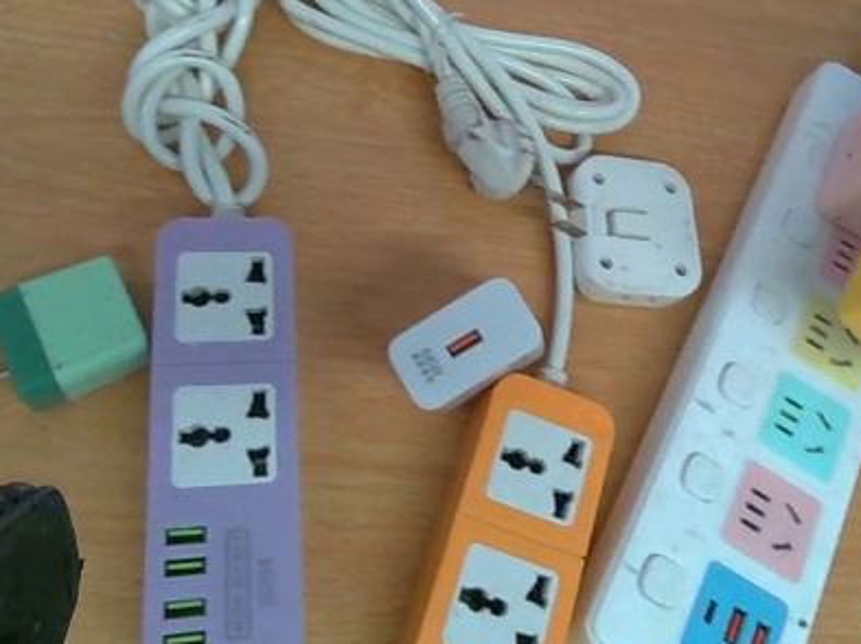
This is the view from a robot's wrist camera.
Q1. Nudging the green charger sideways with fingers on its left side in the camera's view: toward the gripper or away from the gripper?
A1. toward the gripper

Q2. If a finger tracing straight across the picture must touch the green charger before the white square adapter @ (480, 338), does it start from the right or left?
A2. left

